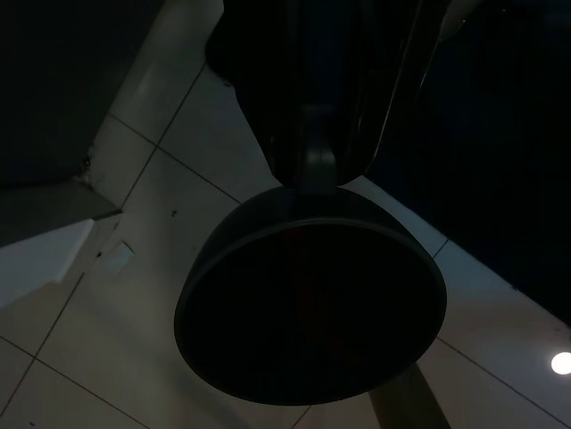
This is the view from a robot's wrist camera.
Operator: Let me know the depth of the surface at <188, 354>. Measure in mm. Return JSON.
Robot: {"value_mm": 107}
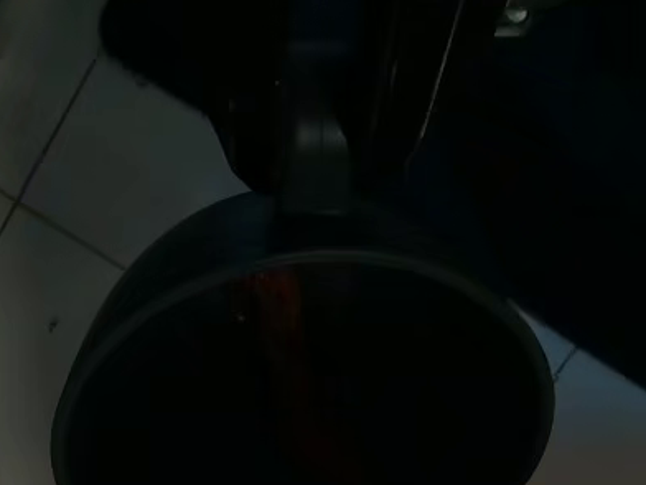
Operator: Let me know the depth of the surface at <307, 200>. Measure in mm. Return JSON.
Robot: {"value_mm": 84}
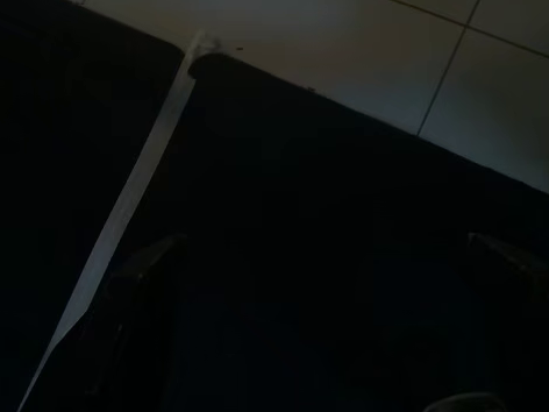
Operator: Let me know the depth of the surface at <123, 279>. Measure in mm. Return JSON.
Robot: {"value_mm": 81}
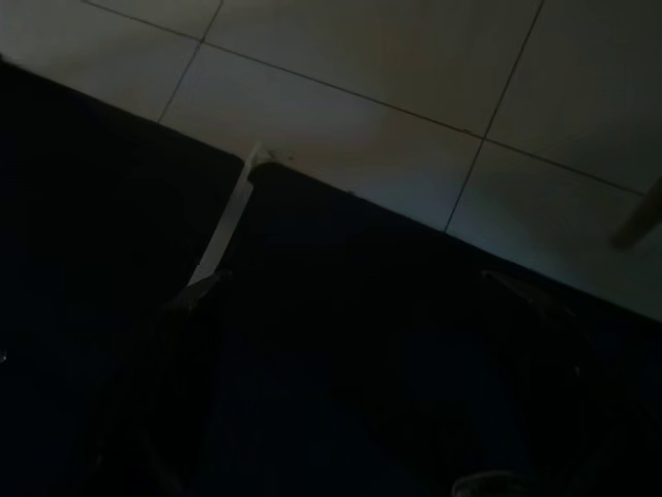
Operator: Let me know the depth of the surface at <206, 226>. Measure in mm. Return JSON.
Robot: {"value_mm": 371}
